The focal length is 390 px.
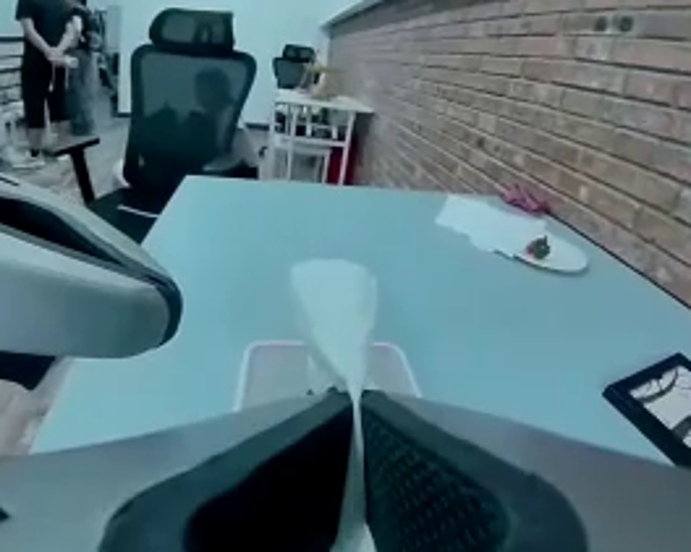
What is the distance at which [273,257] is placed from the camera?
523mm

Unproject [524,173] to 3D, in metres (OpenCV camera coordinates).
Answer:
(0.461, -0.251, 0.934)

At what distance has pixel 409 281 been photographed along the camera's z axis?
0.516 metres

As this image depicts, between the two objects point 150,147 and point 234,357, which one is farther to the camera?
point 150,147

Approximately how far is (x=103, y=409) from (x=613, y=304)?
0.617 m

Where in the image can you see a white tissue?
(331, 320)

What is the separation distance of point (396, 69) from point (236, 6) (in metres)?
3.185

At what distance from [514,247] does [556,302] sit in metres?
0.153

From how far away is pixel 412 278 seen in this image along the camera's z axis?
521 millimetres

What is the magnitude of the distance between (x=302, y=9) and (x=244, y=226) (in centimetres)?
451.2

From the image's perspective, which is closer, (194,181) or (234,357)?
(234,357)

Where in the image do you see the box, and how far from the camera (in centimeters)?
[270,375], 27.3 centimeters

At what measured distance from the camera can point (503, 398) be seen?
34.8 centimetres

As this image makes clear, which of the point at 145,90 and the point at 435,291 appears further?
the point at 145,90

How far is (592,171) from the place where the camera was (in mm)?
716

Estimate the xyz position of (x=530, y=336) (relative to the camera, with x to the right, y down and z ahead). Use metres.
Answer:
(0.211, 0.074, 0.436)

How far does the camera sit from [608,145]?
667 millimetres

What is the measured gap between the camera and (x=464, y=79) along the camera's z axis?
1.208 meters

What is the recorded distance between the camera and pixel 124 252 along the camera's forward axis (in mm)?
136
